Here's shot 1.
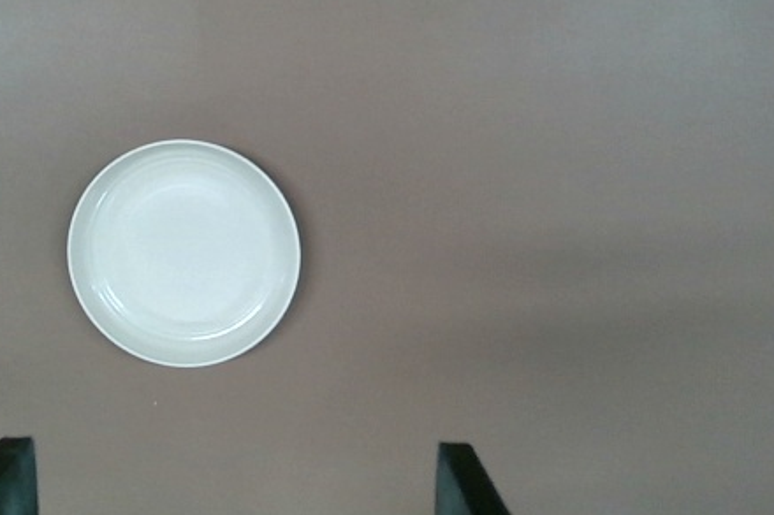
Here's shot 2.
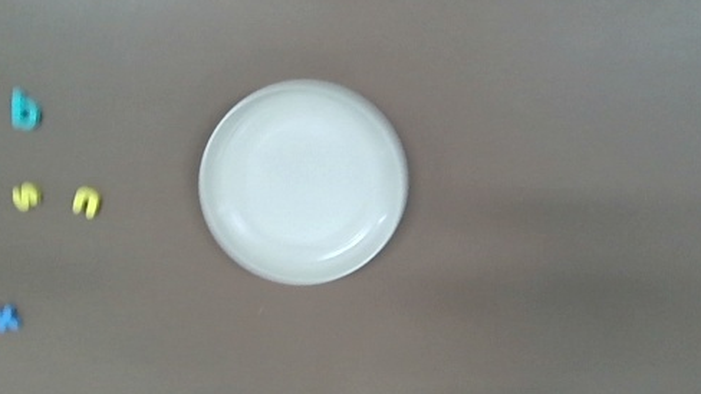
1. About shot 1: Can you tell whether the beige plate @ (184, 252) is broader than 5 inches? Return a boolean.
True
